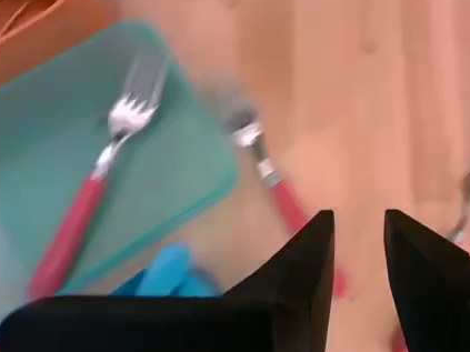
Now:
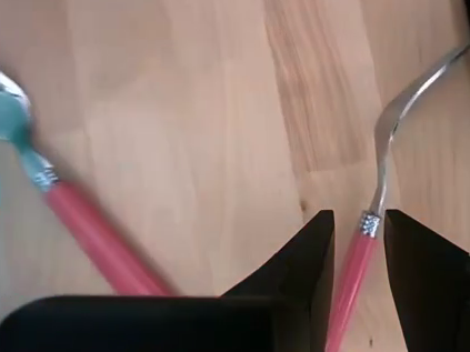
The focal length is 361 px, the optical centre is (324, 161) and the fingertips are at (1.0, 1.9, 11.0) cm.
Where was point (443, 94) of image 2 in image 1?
out of view
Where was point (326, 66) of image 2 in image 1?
[438, 139]
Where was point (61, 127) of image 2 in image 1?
[281, 147]
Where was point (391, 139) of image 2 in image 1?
out of view
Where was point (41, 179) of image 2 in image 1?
[270, 178]
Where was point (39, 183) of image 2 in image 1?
[267, 180]
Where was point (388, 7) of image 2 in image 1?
out of view
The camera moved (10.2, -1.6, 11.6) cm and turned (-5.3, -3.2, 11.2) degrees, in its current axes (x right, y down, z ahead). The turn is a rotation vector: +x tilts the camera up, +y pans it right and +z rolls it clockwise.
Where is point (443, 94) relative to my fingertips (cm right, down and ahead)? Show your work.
In image 1: out of view, so can't triangulate
Depth by eye ≈ 17.0 cm
Right of the camera = (x − centre x) × depth ÷ focal length = (443 − 324) × 17.0 ÷ 361 = 5.6 cm
Down from the camera = (y − centre y) × depth ÷ focal length = (94 − 161) × 17.0 ÷ 361 = -3.2 cm
From the fingertips = (right, down, depth) − fingertips = (5.6, -3.2, 17.0) − (1.0, 1.9, 11.0) = (4.6, -5.1, 6.0) cm
Would the fingertips close on that exact spot? no
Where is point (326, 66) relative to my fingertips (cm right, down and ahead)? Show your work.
In image 1: (438, 139)
Lens distortion: small
With the camera's turn undone = (438, 139) rotated by (5.3, 3.2, -11.2) degrees = (452, 80)
Shift in x = 452 − 326 = 126 px
Pixels from centre = 452 − 324 = 128 px
Depth = (focal length × move right − pixels from centre × move ahead) ÷ shift = (361 × 10.2 − 128 × 11.6) ÷ 126 = (3682.2 − 1484.8) ÷ 126 = 2197.4 ÷ 126 = 17.4 cm
Right of the camera = (x − centre x) × depth ÷ focal length = (326 − 324) × 17.4 ÷ 361 = 0.1 cm
Down from the camera = (y − centre y) × depth ÷ focal length = (66 − 161) × 17.4 ÷ 361 = -4.6 cm
From the fingertips = (right, down, depth) − fingertips = (0.1, -4.6, 17.4) − (1.0, 1.9, 11.0) = (-0.9, -6.5, 6.4) cm
Would the fingertips close on that exact spot? no
